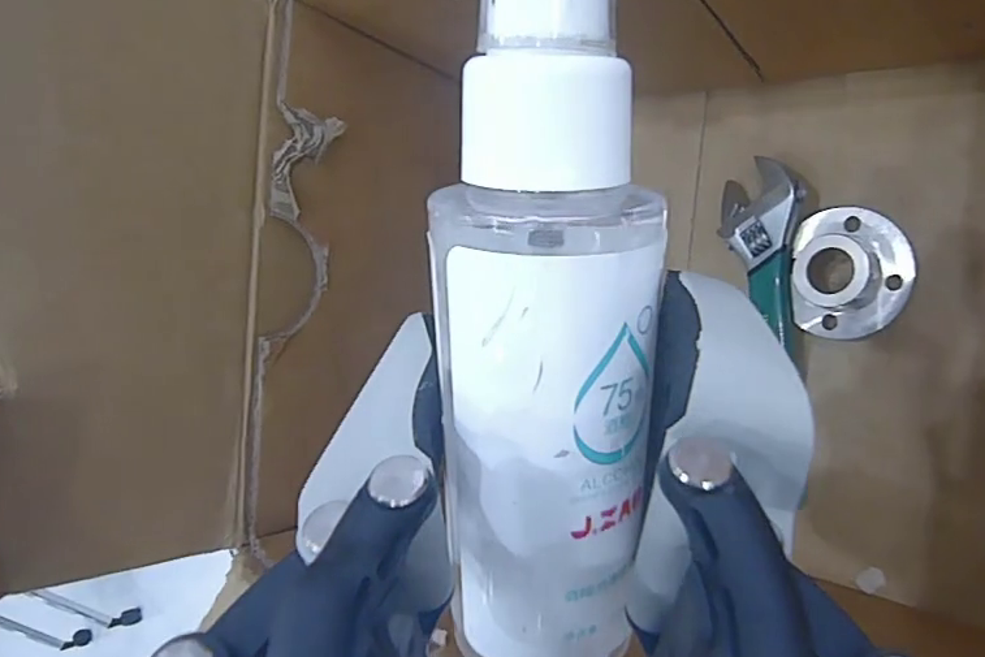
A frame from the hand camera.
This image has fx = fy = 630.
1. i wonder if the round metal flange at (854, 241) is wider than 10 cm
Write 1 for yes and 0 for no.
0
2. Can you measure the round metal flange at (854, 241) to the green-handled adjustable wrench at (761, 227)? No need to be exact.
4 cm.
